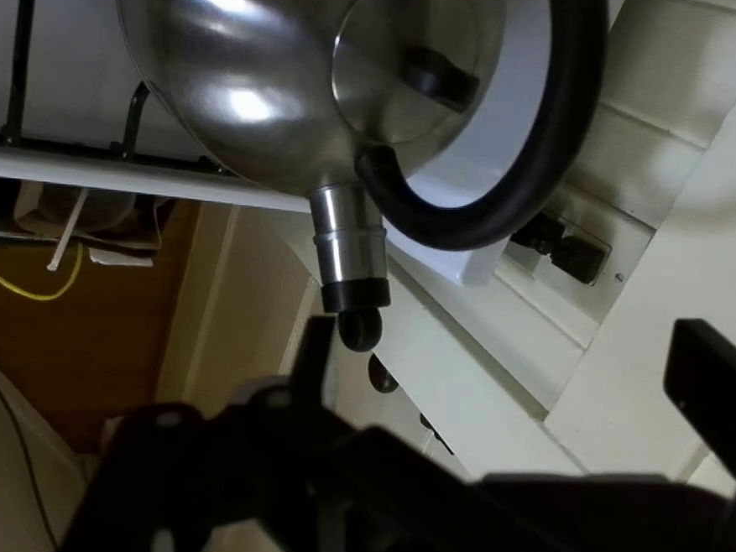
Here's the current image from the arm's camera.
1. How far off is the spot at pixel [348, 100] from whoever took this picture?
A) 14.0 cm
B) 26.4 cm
B
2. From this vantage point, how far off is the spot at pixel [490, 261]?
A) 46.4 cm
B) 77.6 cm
A
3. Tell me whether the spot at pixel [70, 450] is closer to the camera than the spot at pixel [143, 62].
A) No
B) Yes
A
